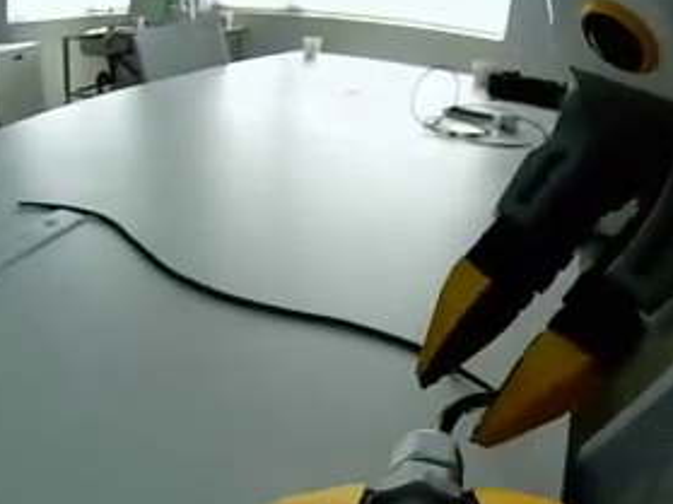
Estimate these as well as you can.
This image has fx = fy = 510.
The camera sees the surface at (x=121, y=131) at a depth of 92.5 cm.
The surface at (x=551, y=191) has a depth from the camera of 17.4 cm.
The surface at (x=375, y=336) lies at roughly 42.2 cm from the camera.
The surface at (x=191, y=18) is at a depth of 279.3 cm.
